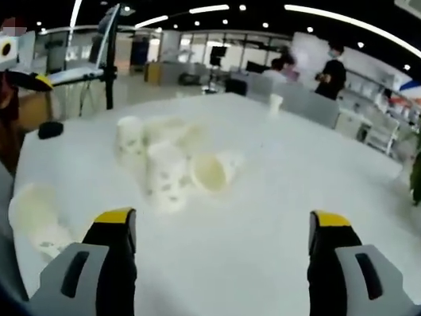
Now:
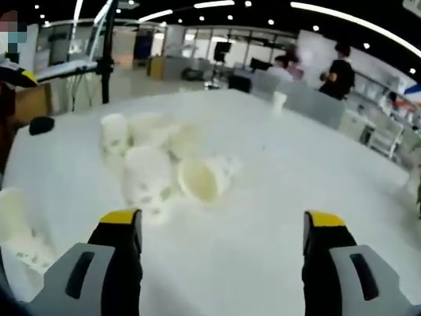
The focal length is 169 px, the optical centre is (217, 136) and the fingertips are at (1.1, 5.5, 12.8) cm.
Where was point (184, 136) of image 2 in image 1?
[192, 136]
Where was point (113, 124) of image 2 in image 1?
[130, 125]
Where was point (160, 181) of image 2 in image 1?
[179, 170]
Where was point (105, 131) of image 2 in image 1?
[121, 132]
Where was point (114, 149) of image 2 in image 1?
[130, 148]
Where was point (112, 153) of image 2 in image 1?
[128, 152]
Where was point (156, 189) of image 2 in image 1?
[175, 177]
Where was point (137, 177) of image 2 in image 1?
[159, 168]
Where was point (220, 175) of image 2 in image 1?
[228, 168]
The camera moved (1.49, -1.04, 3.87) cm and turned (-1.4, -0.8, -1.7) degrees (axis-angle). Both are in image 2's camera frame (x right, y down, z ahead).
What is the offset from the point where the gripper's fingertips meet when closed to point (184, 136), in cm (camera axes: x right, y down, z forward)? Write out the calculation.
In image 1: (192, 136)
Lens distortion: too large to triangulate
Estimated depth ≈ 30.9 cm
Right of the camera = (x - centre x) * depth / focal length = (184 - 217) * 30.9 / 169 = -6.0 cm
Down from the camera = (y - centre y) * depth / focal length = (136 - 136) * 30.9 / 169 = 0.0 cm
Offset = (right, down, depth) - fingertips = (-6.0, 0.0, 30.9) - (1.1, 5.5, 12.8) = (-7.1, -5.5, 18.1) cm
Between the fingers? no
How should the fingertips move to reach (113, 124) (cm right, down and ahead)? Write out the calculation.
In image 1: (130, 125)
Lens distortion: too large to triangulate
Estimated depth ≈ 23.1 cm
Right of the camera ≈ -16.3 cm
Down from the camera ≈ -1.9 cm
Offset = (right, down, depth) - fingertips = (-16.3, -1.9, 23.1) - (1.1, 5.5, 12.8) = (-17.4, -7.4, 10.3) cm
Between the fingers? no
